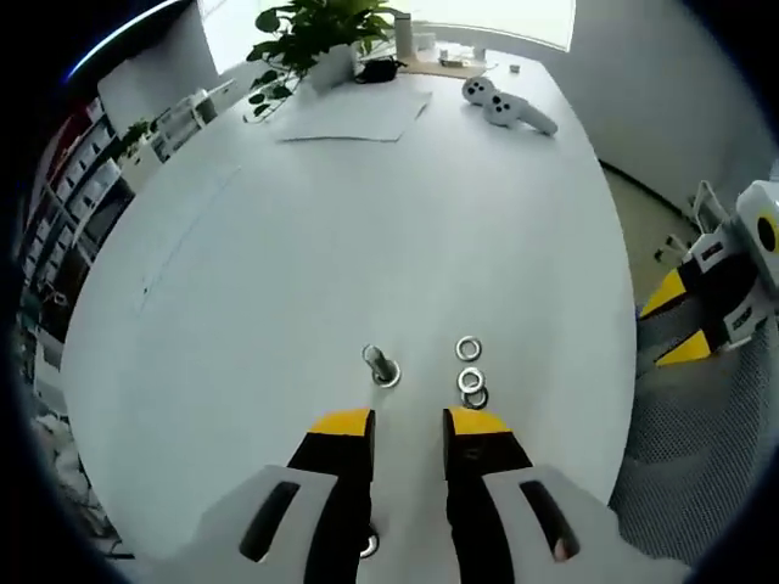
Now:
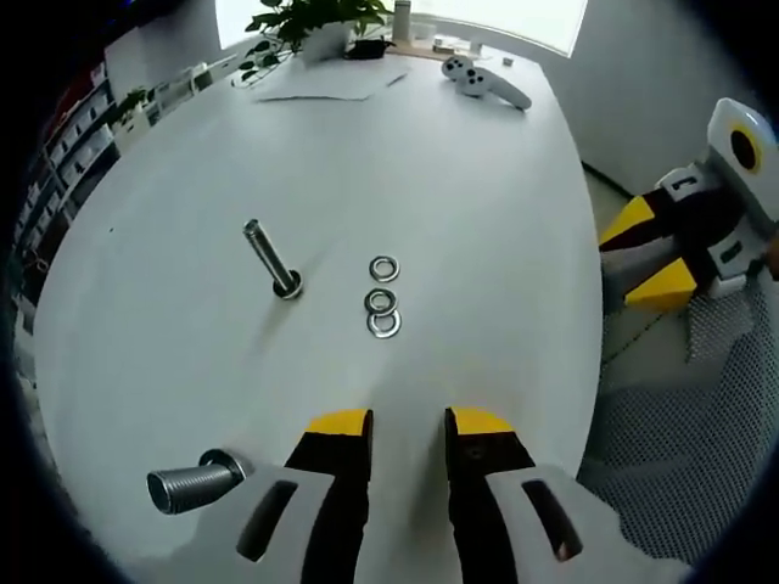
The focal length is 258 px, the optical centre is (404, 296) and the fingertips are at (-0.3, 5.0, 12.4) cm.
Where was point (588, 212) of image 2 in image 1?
[618, 235]
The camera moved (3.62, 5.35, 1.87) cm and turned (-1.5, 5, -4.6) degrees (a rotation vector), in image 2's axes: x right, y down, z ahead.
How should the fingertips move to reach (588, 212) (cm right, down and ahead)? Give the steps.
Same point in image 1: (618, 235)
Lens distortion: too large to triangulate
Estimated depth ≈ 20.8 cm
Right of the camera ≈ 19.2 cm
Down from the camera ≈ -8.8 cm
Offset = (right, down, depth) - fingertips = (19.2, -8.8, 20.8) - (-0.3, 5.0, 12.4) = (19.5, -13.8, 8.4) cm
If I closed now, would that point be between the fingertips? no
